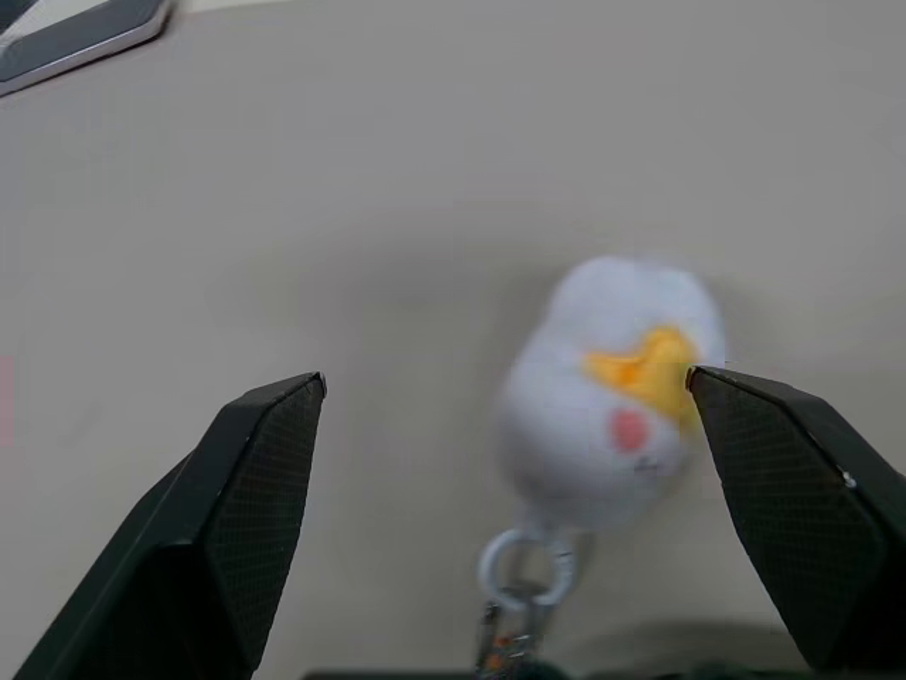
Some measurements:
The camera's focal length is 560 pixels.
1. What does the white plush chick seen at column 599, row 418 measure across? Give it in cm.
4.1 cm
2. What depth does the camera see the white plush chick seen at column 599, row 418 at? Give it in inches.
4.5 in
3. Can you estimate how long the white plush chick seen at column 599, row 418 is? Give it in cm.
6.7 cm
